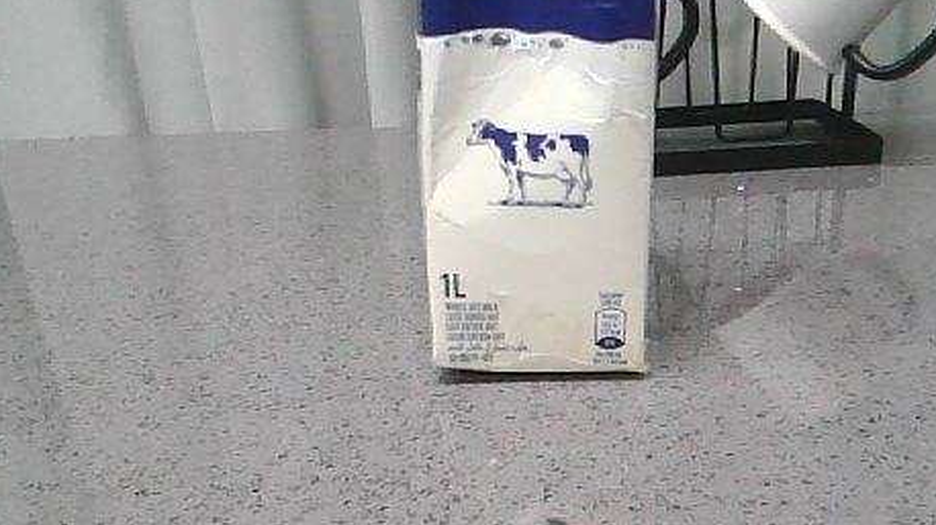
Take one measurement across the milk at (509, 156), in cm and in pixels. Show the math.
True size ≈ 7.1 cm
Edges: (422, 156), (650, 156)
Apparent size = 650 - 422 = 228 px
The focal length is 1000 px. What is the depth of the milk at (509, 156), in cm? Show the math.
Depth = focal length · true size / apparent size = 1000 · 7.1 / 228 = 31.1 cm
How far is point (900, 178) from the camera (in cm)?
55.6
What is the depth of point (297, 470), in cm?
29.9
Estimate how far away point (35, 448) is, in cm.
31.9
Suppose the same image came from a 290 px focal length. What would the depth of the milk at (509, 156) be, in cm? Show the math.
Depth = focal length · true size / apparent size = 290 · 7.1 / 228 = 9.0 cm
